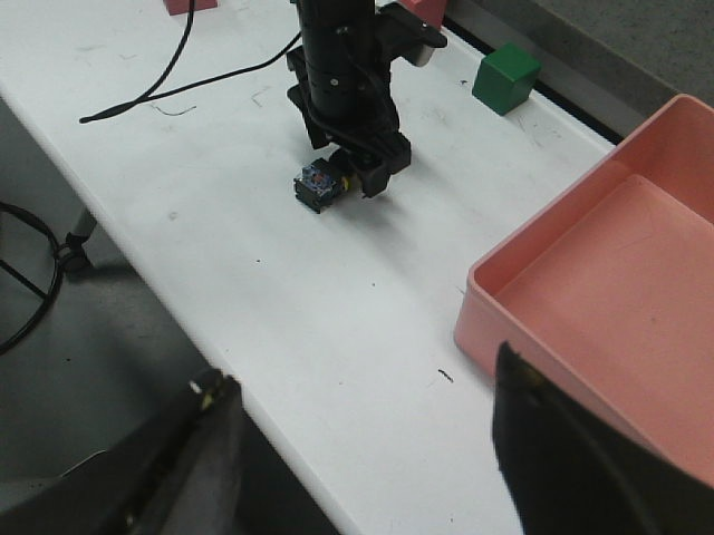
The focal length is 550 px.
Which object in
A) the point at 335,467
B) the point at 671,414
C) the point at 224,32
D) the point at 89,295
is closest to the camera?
the point at 335,467

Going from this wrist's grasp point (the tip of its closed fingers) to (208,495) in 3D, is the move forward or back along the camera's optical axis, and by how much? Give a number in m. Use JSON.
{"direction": "back", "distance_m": 0.021}

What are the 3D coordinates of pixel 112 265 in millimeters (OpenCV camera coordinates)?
(-604, 28, 1384)

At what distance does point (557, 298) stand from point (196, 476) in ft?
1.470

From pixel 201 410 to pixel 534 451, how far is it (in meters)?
0.056

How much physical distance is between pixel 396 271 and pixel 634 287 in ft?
0.706

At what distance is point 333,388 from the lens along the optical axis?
0.434m

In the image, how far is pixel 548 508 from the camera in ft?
0.287

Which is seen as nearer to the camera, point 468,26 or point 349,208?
point 349,208

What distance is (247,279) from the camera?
48.3 cm

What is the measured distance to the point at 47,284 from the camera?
1347 millimetres

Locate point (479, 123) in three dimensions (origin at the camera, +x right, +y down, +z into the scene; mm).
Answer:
(140, -147, 616)

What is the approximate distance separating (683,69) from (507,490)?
43.4 centimetres

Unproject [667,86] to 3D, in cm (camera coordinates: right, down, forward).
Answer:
(29.8, -16.0, 52.5)

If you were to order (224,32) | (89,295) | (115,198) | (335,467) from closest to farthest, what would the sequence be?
(335,467) → (115,198) → (224,32) → (89,295)

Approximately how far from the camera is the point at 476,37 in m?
0.690

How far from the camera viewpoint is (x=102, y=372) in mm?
1229

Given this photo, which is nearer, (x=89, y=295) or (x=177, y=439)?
(x=177, y=439)

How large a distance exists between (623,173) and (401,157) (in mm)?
237

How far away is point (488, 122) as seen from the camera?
61.8 cm

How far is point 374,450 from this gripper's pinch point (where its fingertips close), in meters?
0.315

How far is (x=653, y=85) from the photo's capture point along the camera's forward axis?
1.756ft

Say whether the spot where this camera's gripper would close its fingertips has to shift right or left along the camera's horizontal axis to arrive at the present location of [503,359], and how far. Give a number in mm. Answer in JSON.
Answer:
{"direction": "right", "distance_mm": 27}

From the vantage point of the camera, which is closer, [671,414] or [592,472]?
[592,472]

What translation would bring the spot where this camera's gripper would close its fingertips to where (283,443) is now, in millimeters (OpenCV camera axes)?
(-55, 108, 293)

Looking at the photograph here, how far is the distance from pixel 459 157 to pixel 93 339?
3.383 ft

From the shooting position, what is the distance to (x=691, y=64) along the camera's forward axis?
54.8 cm
